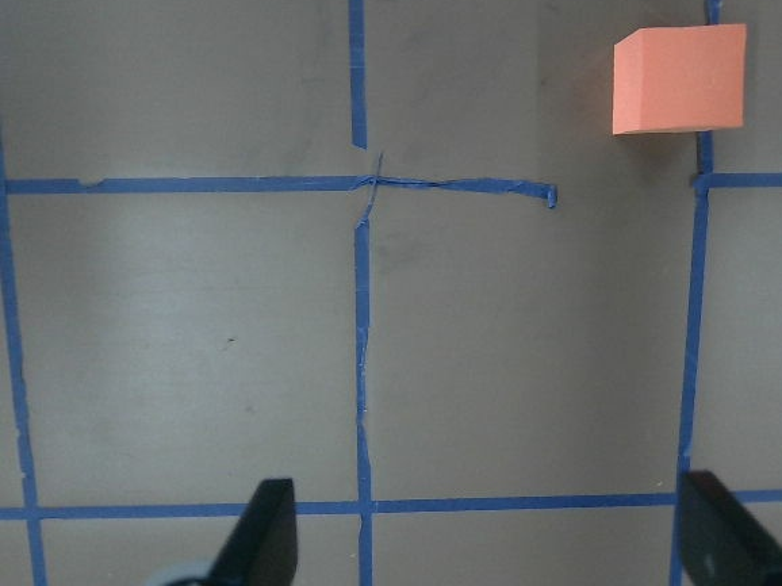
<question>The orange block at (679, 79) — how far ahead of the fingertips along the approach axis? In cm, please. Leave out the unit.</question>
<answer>22.2</answer>
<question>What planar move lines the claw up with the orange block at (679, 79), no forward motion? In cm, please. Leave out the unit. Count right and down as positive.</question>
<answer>(+12.8, -14.3)</answer>
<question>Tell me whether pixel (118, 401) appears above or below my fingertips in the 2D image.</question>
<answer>above</answer>
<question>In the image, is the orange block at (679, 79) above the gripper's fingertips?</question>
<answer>yes</answer>
